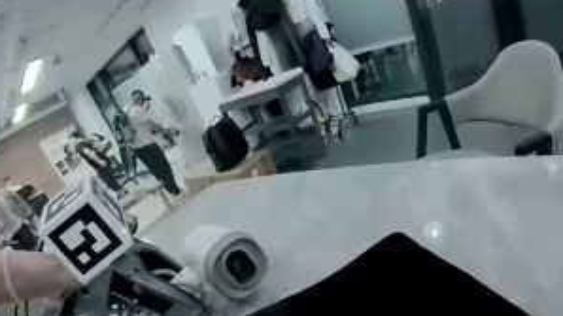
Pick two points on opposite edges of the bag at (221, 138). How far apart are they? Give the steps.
Actual size ≈ 41.1 cm
Endpoints: (212, 121), (237, 165)
Apparent size = √((237 − 212)² + (165 − 121)²) = 51 px
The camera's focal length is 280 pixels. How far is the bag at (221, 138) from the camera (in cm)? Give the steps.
Depth = focal length × actual size / apparent size = 280 × 41.1 / 51 = 225.6 cm
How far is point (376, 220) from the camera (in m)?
0.365
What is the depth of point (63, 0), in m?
2.503
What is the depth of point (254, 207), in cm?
54.5
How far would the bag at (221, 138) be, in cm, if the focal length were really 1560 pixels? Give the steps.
Depth = focal length × actual size / apparent size = 1560 × 41.1 / 51 = 1257.2 cm
